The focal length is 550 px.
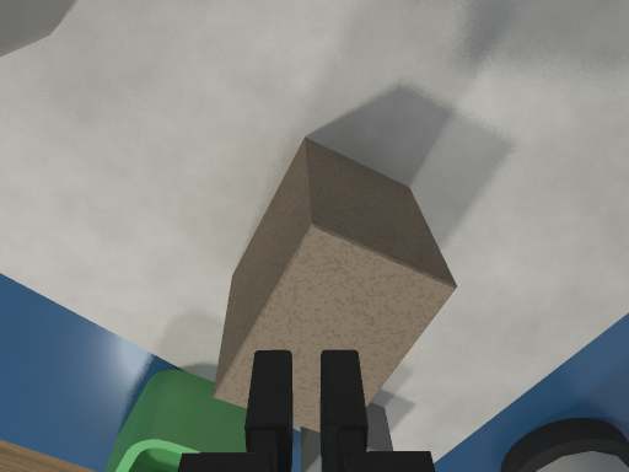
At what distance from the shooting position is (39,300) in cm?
30.2

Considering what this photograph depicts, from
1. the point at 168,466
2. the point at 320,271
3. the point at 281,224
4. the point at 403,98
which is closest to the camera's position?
the point at 320,271

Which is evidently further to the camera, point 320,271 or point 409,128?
point 409,128

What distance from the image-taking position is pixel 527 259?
303 mm

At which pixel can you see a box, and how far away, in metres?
[332, 279], 0.195 metres

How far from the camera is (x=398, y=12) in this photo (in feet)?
0.780

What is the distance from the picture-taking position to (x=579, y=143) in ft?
0.888

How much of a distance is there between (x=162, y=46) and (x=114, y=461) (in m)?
0.230

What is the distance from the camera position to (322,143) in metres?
0.265

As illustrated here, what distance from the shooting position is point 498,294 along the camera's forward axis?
313mm

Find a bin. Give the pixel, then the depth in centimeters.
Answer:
[176,424], 29.6 centimeters

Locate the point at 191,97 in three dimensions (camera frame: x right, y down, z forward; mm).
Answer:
(-57, -64, 252)

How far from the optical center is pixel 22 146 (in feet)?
0.851

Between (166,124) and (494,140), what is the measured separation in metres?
0.158

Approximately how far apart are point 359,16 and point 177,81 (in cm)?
8.6

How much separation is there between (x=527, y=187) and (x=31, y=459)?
4.949 ft

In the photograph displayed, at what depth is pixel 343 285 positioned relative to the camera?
19.6cm

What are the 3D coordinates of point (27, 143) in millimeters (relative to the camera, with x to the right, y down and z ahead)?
(-136, -44, 259)

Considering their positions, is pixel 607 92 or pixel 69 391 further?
pixel 69 391
